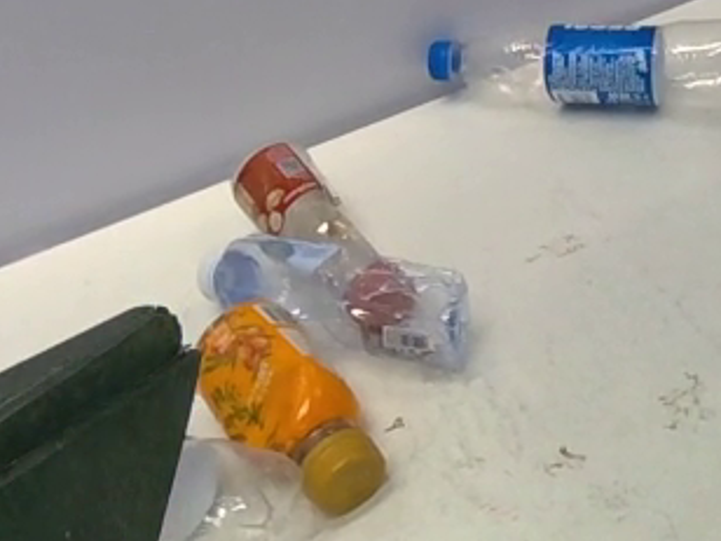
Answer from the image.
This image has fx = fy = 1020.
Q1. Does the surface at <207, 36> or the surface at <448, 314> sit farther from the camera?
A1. the surface at <207, 36>

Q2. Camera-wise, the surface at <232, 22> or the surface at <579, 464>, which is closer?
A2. the surface at <579, 464>

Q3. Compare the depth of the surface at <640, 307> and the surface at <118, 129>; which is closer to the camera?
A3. the surface at <640, 307>

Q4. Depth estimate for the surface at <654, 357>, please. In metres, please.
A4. 0.537 m

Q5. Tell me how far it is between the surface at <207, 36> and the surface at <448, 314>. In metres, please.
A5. 0.283 m

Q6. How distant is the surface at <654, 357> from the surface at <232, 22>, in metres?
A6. 0.365 m

